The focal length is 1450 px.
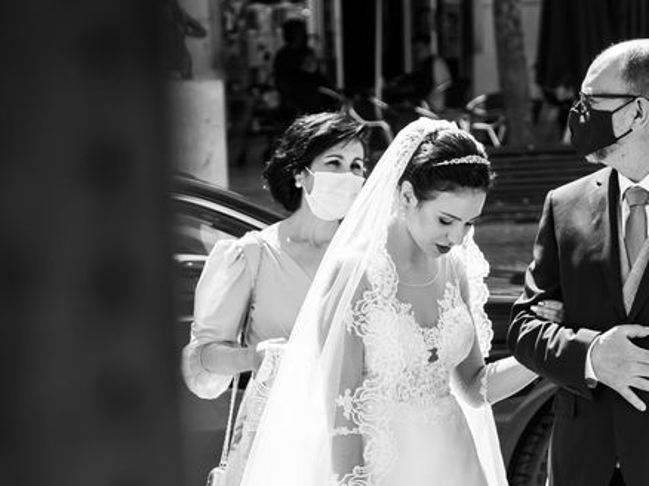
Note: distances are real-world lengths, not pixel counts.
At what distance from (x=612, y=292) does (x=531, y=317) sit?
11.6 inches

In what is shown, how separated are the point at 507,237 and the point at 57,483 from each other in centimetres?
1110

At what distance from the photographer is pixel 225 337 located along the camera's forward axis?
4155 millimetres

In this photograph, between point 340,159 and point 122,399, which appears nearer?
point 122,399

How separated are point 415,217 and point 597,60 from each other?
2.04ft

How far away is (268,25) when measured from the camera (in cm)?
2018

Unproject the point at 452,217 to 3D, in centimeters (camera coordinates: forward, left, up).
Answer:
(371, -33, 7)

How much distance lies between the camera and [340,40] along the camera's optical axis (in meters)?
20.4

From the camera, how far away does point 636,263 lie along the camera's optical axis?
336cm

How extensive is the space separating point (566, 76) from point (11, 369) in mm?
13241

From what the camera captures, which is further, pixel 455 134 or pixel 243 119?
pixel 243 119

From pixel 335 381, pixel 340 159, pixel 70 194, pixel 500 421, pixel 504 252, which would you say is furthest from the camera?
pixel 504 252

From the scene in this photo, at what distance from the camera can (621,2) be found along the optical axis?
2072cm

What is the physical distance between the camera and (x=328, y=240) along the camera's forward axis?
4399 mm

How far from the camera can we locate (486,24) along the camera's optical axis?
2033cm

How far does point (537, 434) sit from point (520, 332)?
6.26ft

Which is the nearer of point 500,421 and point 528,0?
point 500,421

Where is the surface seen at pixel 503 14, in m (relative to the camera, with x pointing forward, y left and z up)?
(13.14, -1.63, 2.10)

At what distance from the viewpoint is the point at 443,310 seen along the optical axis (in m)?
3.77

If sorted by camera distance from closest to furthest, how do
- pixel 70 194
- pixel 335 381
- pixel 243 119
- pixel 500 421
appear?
pixel 70 194 → pixel 335 381 → pixel 500 421 → pixel 243 119

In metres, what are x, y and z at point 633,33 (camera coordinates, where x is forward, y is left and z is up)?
(20.82, -4.49, 3.05)

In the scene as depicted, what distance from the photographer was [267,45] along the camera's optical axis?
66.0 feet

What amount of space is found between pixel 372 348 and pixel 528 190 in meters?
8.03
